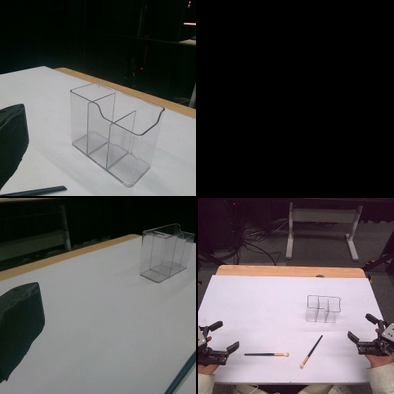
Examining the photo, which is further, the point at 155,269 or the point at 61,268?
the point at 61,268

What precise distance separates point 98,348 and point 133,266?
0.284 meters

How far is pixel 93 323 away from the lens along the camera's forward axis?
29.2 cm

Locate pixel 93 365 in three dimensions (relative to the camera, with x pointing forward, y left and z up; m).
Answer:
(0.226, 0.005, -0.088)

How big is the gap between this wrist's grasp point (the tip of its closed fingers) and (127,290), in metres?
0.265

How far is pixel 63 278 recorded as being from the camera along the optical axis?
42.8 cm

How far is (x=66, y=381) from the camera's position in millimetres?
212

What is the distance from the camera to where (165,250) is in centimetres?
34.4

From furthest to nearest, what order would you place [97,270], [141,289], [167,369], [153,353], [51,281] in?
[97,270] > [51,281] > [141,289] > [153,353] > [167,369]

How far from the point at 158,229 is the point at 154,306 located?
196 mm

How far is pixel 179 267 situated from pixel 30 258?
2.041m

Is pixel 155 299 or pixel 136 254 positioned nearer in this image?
pixel 155 299

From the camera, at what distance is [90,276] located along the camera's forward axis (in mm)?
429

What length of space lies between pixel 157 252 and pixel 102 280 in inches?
5.39

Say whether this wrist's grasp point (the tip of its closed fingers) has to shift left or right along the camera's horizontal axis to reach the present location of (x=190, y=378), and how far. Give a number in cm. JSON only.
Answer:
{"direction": "right", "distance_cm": 9.2}

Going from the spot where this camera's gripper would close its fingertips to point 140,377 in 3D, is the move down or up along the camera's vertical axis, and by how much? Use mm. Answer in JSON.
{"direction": "down", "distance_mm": 102}

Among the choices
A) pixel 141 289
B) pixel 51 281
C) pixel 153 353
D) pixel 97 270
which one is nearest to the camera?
pixel 153 353

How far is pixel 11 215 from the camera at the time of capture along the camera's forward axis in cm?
178.7

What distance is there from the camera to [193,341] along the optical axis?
0.244m

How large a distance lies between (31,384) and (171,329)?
204 mm

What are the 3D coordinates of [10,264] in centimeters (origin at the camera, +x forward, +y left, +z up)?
(202.8, 93.9, 34.0)

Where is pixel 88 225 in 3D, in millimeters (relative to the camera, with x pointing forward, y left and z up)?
(2675, 133, 1055)

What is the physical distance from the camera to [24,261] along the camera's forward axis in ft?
6.983

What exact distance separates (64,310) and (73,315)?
24 millimetres

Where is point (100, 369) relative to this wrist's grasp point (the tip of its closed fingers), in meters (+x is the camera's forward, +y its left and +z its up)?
(0.114, 0.014, -0.096)

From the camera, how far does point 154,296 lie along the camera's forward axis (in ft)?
1.129

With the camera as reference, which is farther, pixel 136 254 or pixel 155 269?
pixel 136 254
